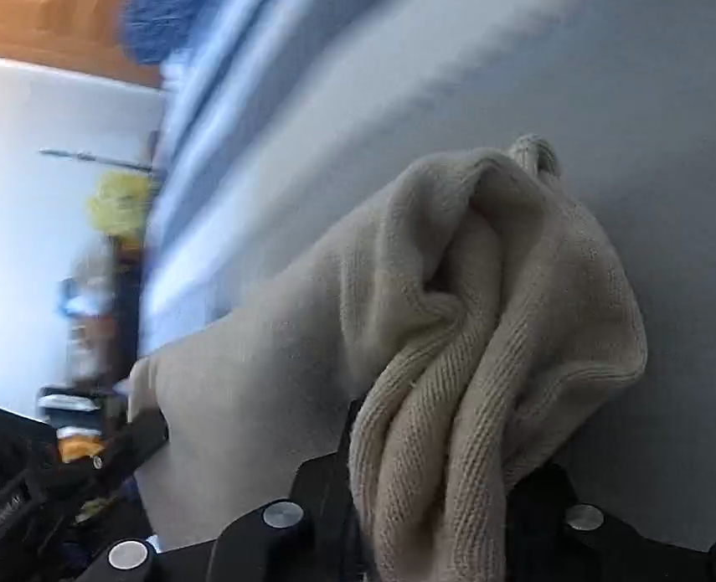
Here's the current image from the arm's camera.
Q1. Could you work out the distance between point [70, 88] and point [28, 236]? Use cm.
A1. Approximately 86.2cm

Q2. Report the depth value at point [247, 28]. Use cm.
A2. Approximately 53.7cm

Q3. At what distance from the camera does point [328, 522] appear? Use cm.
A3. Approximately 8.4cm

